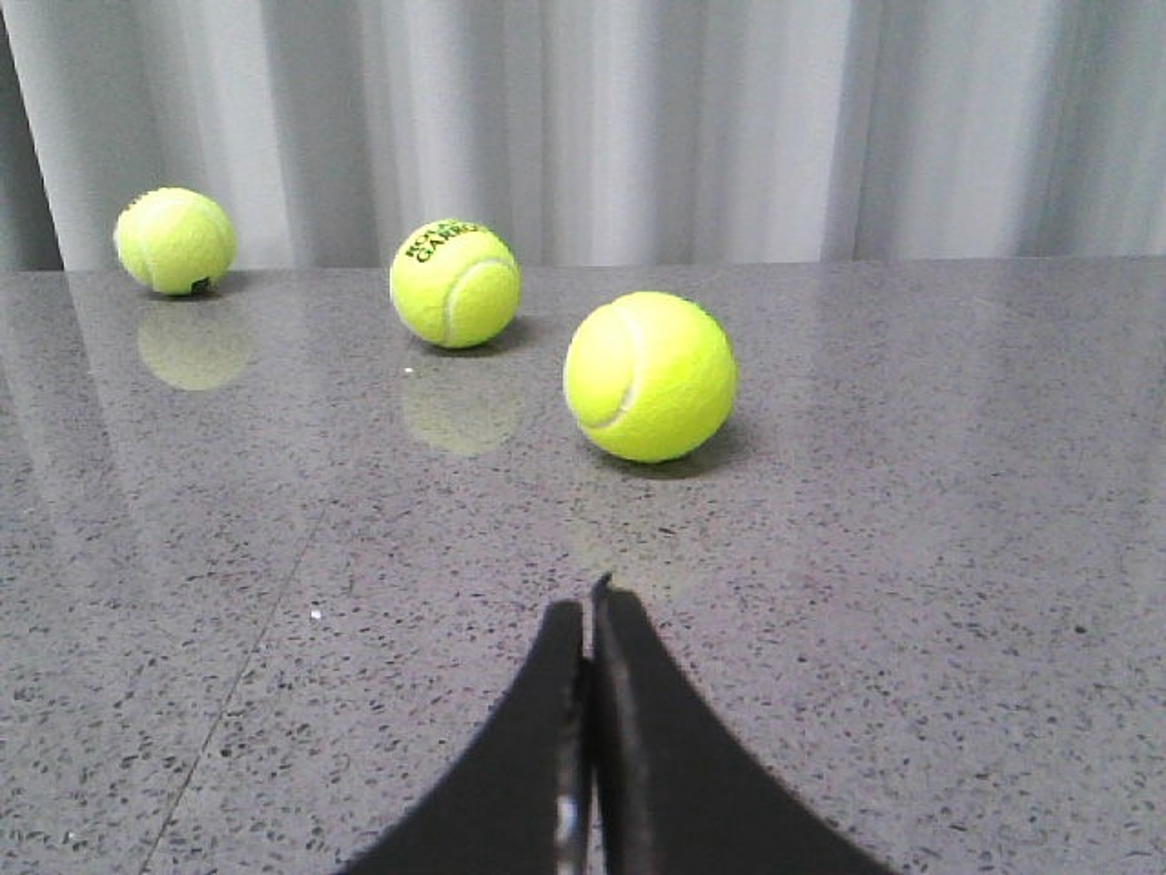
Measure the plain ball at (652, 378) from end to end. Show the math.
Actual span ≈ 6.6 cm
Endpoints: (563, 378), (736, 378)
Span in the image = 736 - 563 = 173 px
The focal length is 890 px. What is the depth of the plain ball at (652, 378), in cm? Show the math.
Distance = focal length × actual span / span in the image = 890 × 6.6 / 173 = 34.0 cm
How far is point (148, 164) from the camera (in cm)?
64.5
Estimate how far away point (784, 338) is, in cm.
49.2
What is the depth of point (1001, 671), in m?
0.246
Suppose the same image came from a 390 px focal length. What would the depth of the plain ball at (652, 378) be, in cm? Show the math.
Distance = focal length × actual span / span in the image = 390 × 6.6 / 173 = 14.9 cm
